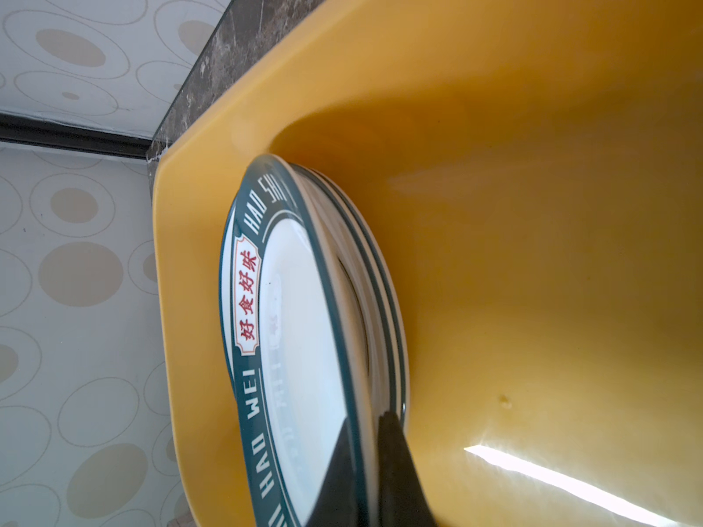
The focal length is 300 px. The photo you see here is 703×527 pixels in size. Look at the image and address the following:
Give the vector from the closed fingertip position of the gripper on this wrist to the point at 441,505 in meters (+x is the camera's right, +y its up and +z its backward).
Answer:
(0.040, -0.065, -0.052)

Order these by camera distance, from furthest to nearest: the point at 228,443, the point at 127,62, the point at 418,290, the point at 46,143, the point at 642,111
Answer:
the point at 46,143
the point at 127,62
the point at 228,443
the point at 418,290
the point at 642,111

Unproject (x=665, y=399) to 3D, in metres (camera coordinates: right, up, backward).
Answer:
(0.096, -0.039, -0.083)

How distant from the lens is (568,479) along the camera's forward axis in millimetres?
104

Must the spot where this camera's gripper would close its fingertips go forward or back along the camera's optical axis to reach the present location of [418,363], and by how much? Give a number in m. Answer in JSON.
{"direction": "forward", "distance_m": 0.056}

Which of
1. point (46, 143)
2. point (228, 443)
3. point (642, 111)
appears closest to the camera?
point (642, 111)

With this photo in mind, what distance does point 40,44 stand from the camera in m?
0.366

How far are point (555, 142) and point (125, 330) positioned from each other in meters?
0.700

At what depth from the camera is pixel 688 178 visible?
0.075 m

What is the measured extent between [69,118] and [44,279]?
247 mm

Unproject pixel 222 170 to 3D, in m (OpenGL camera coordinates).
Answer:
(-0.084, 0.058, -0.201)

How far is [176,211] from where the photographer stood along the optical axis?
0.774 feet

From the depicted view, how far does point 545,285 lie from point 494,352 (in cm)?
3.4

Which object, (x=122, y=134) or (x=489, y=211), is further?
(x=122, y=134)

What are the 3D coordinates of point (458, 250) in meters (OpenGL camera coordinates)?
(0.048, 0.005, -0.129)

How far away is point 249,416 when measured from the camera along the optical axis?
0.218m

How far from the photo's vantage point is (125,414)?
0.567m

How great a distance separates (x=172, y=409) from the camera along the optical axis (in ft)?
0.823

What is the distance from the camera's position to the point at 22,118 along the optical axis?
0.489 m

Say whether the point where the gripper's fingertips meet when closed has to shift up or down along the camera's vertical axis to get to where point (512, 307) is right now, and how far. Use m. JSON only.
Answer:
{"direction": "up", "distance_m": 0.033}

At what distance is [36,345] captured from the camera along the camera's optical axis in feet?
1.653

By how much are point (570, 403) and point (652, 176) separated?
7.6cm

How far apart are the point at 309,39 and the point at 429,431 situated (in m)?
0.162

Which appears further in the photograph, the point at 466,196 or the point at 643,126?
the point at 466,196

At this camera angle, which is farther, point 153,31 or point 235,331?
point 153,31

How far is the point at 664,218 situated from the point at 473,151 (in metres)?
0.064

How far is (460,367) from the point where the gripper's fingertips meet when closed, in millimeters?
59
